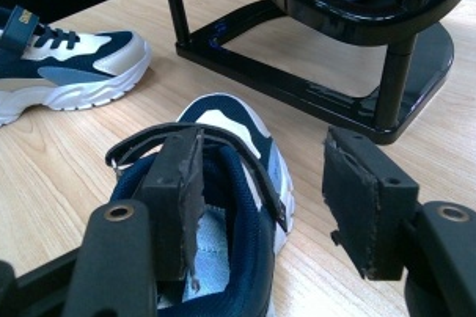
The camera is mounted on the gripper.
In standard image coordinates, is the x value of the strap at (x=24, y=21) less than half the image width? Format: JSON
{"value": "yes"}
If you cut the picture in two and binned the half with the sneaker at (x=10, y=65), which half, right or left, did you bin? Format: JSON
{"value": "left"}
